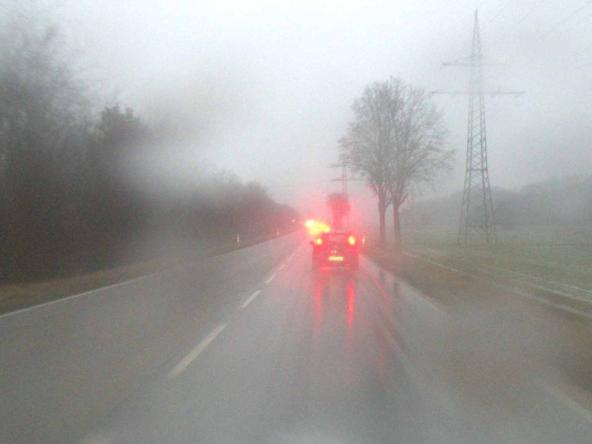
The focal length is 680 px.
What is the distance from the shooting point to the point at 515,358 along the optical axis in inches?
333

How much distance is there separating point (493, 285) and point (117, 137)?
22.2m

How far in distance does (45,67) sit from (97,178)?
31.5 feet

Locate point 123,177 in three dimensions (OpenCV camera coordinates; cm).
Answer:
(-885, -218, 3536)

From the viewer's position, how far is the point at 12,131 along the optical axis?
79.1 ft

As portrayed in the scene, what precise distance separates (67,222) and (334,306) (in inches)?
440

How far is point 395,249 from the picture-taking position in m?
43.3

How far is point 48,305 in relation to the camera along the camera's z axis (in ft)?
44.8

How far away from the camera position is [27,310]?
13.0m

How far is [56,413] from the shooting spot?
5.78 metres

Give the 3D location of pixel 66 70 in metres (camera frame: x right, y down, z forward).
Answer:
(-8.53, -5.38, 25.83)

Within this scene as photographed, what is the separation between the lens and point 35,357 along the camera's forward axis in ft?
26.7

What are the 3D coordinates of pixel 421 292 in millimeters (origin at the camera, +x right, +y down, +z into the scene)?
(3171, 1693, 16929)

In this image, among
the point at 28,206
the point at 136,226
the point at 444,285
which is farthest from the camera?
the point at 136,226

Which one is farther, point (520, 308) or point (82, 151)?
point (82, 151)

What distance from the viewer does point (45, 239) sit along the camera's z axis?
24.7m

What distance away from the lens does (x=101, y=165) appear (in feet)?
101

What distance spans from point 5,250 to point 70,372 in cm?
1657

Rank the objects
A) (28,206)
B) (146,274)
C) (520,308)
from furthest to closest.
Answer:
1. (28,206)
2. (146,274)
3. (520,308)

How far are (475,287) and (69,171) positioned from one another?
19234mm

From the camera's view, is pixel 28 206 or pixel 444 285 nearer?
pixel 444 285

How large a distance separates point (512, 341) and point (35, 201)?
20926 millimetres

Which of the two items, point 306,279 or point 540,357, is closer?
point 540,357
